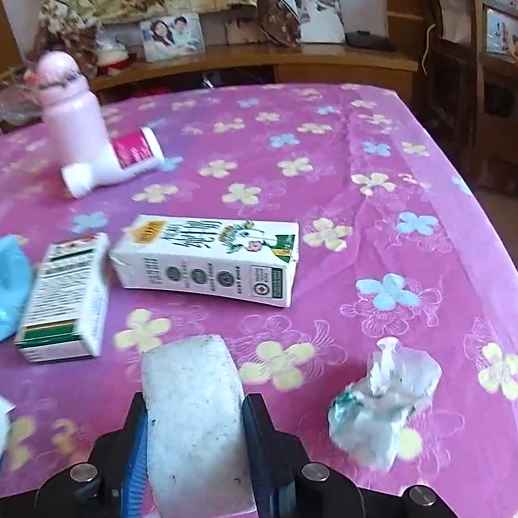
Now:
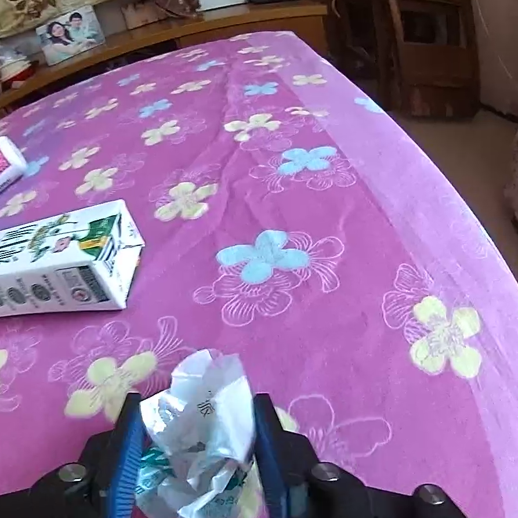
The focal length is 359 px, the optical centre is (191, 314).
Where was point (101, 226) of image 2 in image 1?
[287, 241]
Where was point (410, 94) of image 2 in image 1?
[479, 164]
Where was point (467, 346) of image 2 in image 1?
[512, 379]
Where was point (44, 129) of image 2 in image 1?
[168, 128]
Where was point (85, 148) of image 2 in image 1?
[222, 161]
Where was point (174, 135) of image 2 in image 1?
[309, 173]
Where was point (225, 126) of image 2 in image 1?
[352, 177]
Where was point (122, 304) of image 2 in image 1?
[287, 304]
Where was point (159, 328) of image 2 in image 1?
[316, 327]
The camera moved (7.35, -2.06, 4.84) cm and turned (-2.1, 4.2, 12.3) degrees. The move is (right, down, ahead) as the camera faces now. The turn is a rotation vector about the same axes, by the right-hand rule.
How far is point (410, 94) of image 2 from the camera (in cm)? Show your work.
Match in image 1: (479, 164)
Lens distortion: too large to triangulate
Depth ≈ 85.9 cm
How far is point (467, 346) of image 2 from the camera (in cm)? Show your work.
Match in image 1: (512, 379)
Lens distortion: too large to triangulate
Depth ≈ 11.5 cm
